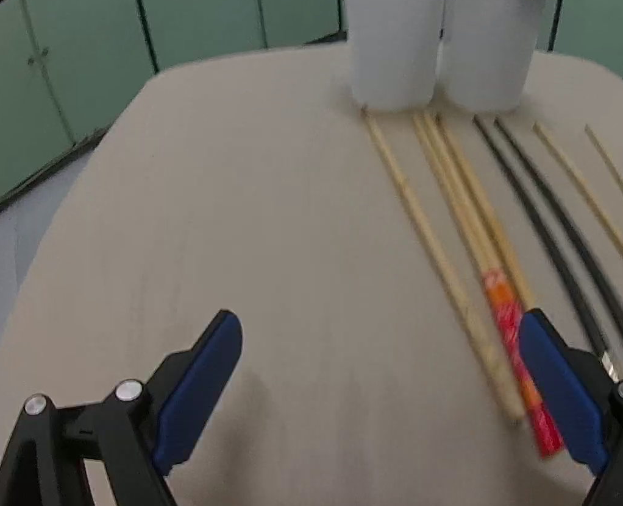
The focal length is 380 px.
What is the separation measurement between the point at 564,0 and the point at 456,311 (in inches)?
63.73

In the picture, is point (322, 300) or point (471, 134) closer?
point (322, 300)

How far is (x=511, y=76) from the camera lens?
0.224 metres

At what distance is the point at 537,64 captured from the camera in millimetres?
307

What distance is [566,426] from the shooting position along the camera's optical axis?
6.7 cm

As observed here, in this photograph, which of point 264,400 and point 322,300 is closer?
point 264,400

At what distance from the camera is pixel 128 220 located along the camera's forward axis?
0.218m

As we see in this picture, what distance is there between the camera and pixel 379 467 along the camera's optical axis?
11.6cm

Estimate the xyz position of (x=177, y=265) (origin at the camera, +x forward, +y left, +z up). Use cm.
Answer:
(19.0, 7.1, -0.8)

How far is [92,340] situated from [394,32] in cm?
25.9

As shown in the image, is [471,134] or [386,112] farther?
[386,112]

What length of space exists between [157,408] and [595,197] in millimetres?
241

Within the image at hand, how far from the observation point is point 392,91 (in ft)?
0.826

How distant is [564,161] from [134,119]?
0.359 metres

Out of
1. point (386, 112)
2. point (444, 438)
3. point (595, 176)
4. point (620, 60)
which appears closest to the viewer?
point (444, 438)

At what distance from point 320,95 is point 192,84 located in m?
0.146

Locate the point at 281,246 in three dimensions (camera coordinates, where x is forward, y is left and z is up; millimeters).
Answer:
(188, 15, 3)

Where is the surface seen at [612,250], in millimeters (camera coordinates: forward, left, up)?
(153, -158, -3)

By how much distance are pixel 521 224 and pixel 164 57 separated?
149.6 centimetres

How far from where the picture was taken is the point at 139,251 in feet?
0.657

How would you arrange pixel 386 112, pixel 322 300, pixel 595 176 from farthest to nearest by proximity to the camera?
pixel 386 112, pixel 595 176, pixel 322 300

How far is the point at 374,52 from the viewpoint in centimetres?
23.2

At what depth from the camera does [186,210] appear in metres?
0.217
